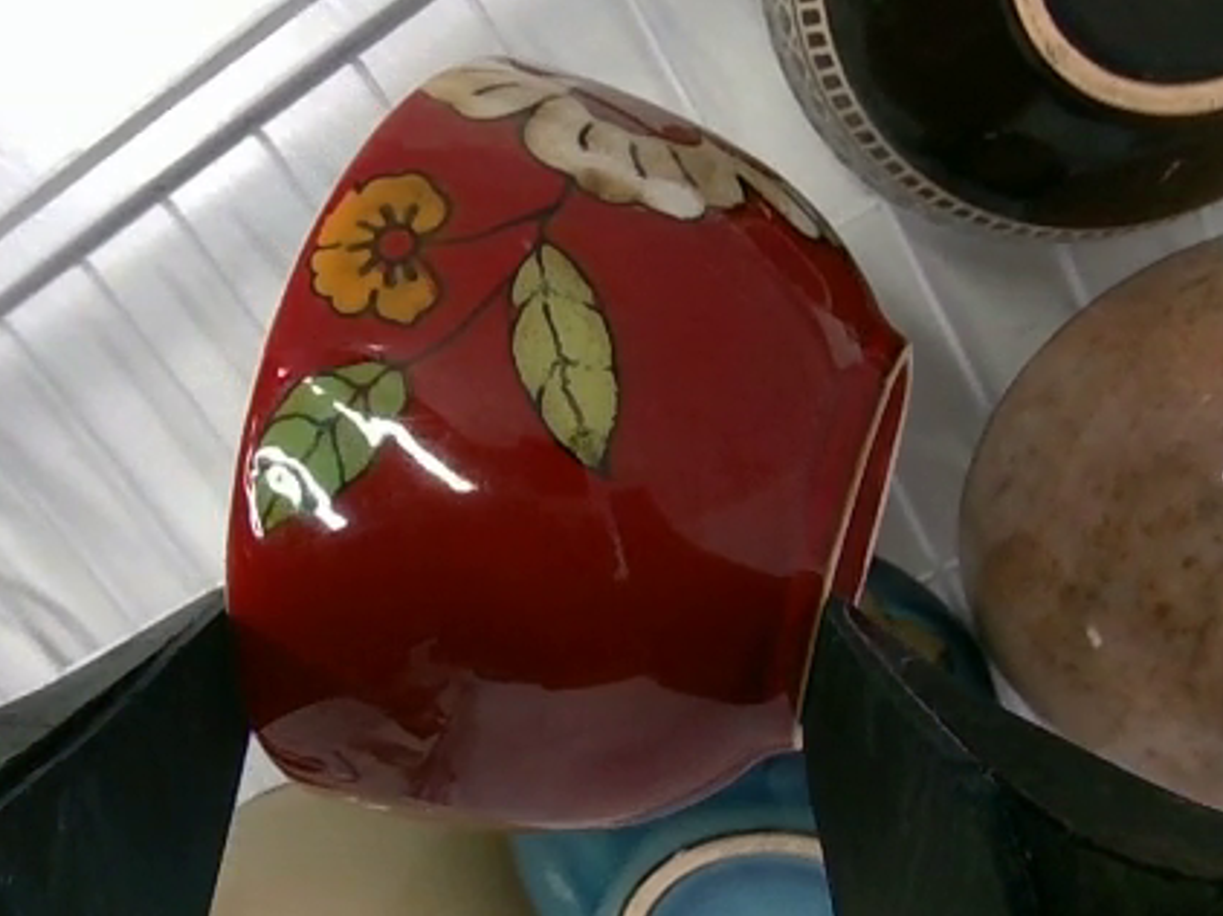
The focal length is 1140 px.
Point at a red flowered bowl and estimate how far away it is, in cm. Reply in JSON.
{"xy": [583, 386], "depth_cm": 12.4}
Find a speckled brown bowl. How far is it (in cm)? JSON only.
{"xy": [1215, 508], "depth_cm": 19.4}
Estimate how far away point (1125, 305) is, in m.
0.22
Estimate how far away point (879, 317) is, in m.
0.15
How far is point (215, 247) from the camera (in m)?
0.30
